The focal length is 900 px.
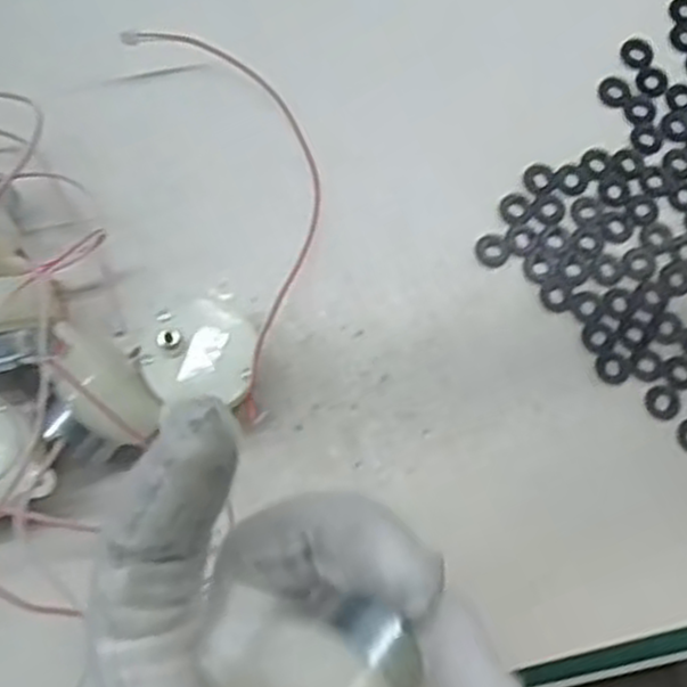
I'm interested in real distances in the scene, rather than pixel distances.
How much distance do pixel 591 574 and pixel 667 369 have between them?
0.07 m

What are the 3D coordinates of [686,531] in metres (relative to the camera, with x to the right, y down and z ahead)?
(0.100, 0.055, 0.260)

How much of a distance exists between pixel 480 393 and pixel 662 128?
108 millimetres

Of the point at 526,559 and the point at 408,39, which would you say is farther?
the point at 408,39

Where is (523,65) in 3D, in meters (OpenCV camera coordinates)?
(0.059, -0.091, 0.295)

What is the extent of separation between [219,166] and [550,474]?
0.14m

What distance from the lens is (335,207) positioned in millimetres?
284

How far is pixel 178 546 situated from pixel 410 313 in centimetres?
13.7

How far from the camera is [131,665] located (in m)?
0.16

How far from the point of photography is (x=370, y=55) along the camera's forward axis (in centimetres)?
29.5

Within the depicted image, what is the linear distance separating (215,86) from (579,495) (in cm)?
17.2

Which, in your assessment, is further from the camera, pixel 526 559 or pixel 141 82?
pixel 141 82

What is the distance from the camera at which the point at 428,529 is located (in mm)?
258

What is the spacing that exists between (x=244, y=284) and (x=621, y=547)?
13.7 centimetres

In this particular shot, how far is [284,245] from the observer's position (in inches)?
11.09

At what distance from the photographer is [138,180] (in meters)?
0.28

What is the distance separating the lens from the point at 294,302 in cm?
27.6

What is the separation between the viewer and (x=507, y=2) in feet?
0.98

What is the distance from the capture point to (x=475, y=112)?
290 mm

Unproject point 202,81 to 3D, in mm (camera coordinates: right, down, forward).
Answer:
(-46, -85, 293)
